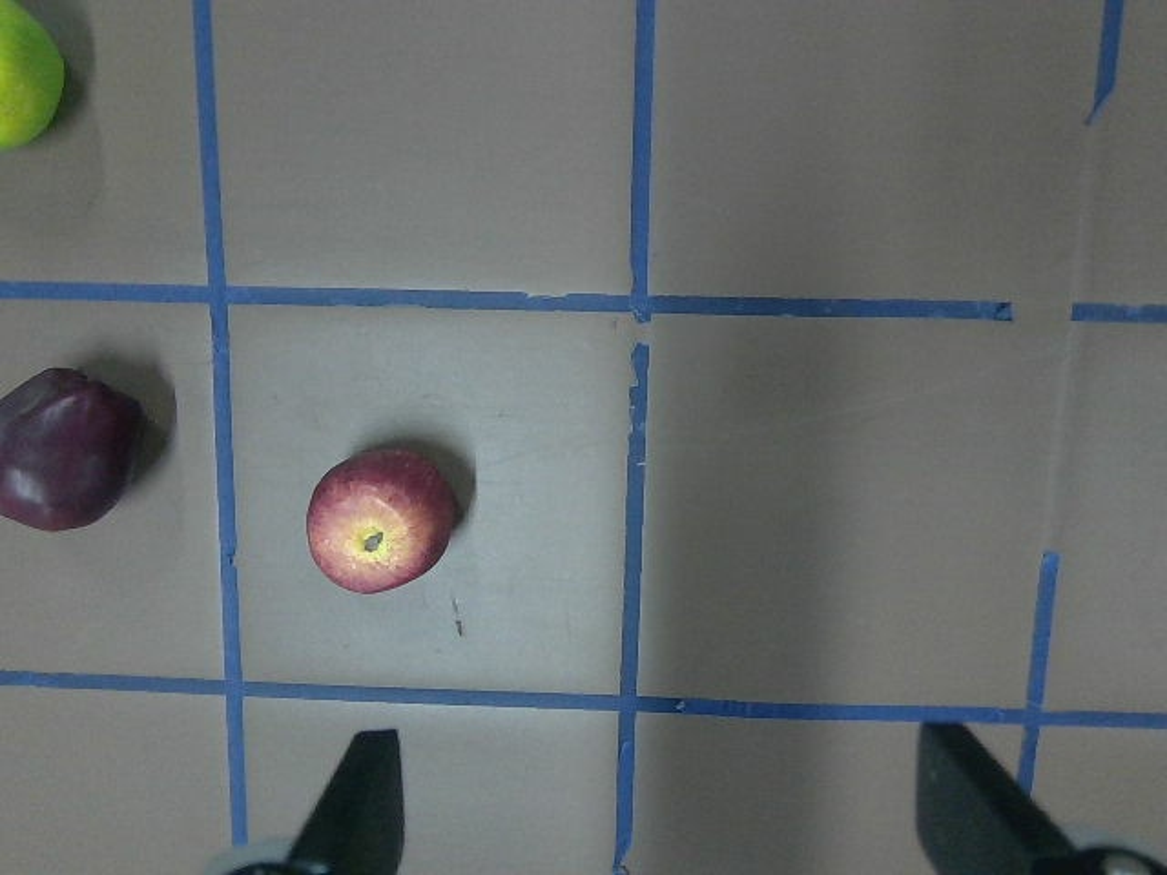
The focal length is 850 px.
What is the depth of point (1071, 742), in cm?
51.3
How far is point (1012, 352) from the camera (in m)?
0.466
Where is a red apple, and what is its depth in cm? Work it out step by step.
Position in the image: (380, 522)
Endpoints: (310, 554), (449, 485)
Size in the image = √((449 - 310)² + (554 - 485)²) = 155 px
True size ≈ 7.9 cm
Distance = focal length · true size / size in the image = 850 · 7.9 / 155 = 43.3 cm
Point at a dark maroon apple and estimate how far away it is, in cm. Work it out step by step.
Position in the image: (64, 451)
Endpoints: (73, 370), (73, 527)
Size in the image = 527 - 370 = 157 px
True size ≈ 8.3 cm
Distance = focal length · true size / size in the image = 850 · 8.3 / 157 = 44.9 cm
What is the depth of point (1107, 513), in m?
0.484
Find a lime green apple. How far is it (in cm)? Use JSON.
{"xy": [24, 73], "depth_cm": 41.4}
